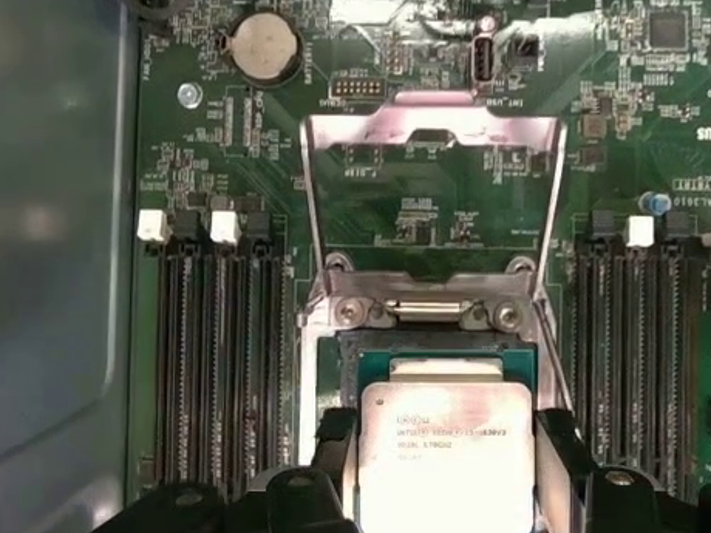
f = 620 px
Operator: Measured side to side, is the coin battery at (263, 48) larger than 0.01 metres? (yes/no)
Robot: Yes
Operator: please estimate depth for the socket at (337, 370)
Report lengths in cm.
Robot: About 18 centimetres
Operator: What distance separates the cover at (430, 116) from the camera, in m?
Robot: About 0.14 metres
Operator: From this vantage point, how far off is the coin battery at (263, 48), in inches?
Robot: About 7 inches
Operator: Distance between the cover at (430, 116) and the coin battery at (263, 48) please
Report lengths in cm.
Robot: About 7 centimetres
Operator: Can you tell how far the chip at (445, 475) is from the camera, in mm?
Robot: About 152 millimetres
